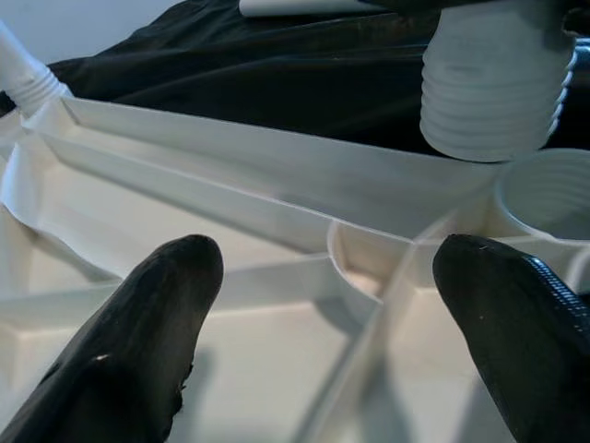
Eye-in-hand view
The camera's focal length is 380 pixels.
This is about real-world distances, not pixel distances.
Euclidean distance the point at (111,223) to the point at (536,334):
25.1 centimeters
the point at (380,251) depth estimate:
16.2 centimeters
sensor-to-point at (536,334) distance:
6.8 centimeters
the point at (111,223) distance from viewpoint:
25.2 centimeters
farther one between the point at (343,239) and the point at (101,311):
the point at (343,239)
more remote of the point at (82,158) and the point at (270,308):
the point at (82,158)
